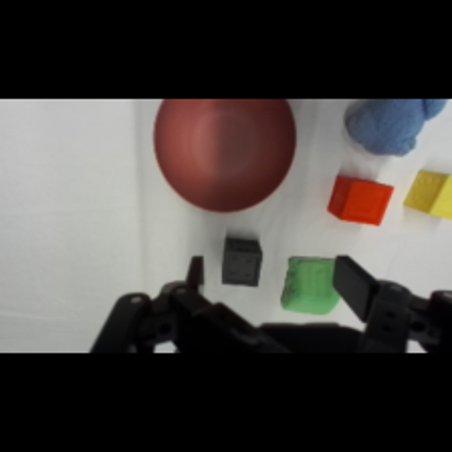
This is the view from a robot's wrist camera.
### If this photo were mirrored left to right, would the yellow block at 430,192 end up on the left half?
yes

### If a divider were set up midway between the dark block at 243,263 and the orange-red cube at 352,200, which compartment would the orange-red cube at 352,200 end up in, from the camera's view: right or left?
right

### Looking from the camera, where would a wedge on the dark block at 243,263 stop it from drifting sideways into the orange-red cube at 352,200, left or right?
right

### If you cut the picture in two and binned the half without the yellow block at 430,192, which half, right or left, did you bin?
left

